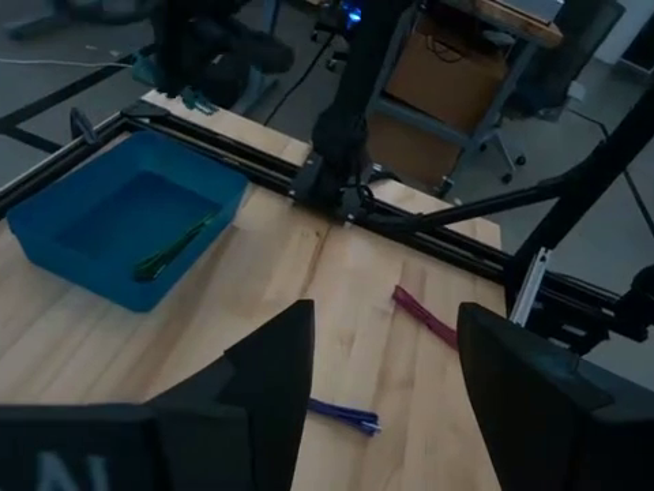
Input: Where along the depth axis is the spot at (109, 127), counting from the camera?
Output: Around 76.0 cm.
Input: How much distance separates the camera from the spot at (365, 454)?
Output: Close to 49.9 cm.
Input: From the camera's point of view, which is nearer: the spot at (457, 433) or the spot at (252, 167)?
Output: The spot at (457, 433), it seems.
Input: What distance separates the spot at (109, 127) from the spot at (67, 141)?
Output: Best guess: 155.3 cm.
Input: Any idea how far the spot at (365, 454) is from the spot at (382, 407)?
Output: Straight line: 6.5 cm.
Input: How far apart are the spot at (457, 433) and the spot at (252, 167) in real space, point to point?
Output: approx 54.4 cm
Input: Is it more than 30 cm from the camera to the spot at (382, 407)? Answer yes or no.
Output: yes
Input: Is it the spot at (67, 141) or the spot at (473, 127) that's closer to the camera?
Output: It's the spot at (67, 141).
